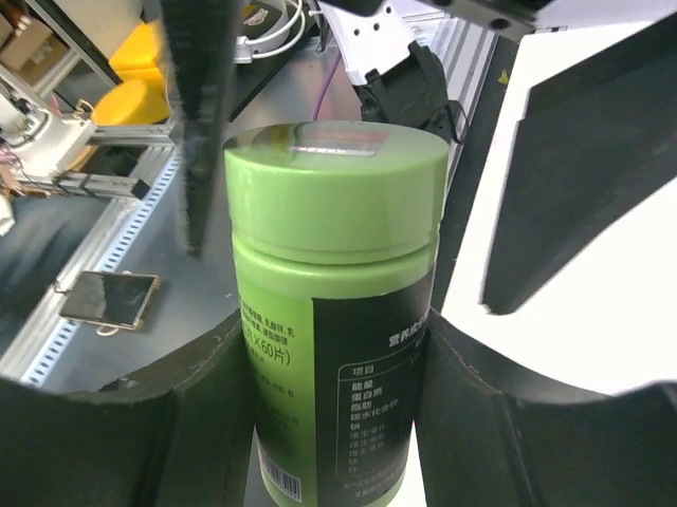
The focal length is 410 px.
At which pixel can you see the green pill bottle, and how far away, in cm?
(328,317), 8.7 cm

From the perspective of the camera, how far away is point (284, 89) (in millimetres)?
710

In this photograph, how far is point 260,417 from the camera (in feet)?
0.38

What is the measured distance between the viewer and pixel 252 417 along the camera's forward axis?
0.12 meters

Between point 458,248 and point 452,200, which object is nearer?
point 458,248

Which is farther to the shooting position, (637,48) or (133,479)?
(637,48)

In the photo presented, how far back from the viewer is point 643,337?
33.3cm

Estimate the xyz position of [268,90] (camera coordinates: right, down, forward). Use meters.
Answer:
(-0.126, -0.298, 0.725)

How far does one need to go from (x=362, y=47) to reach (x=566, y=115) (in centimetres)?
30.3

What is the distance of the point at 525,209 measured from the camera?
125 mm

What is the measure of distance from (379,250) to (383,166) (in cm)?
1.7

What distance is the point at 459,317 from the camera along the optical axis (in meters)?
0.40

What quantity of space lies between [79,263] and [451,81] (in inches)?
25.44

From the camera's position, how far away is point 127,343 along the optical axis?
541 millimetres

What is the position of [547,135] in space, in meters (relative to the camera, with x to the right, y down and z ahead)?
(0.062, -0.037, 0.122)

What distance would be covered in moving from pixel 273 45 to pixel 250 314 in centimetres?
73.6

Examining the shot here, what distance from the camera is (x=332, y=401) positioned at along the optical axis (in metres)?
0.10

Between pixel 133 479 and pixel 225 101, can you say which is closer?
pixel 133 479
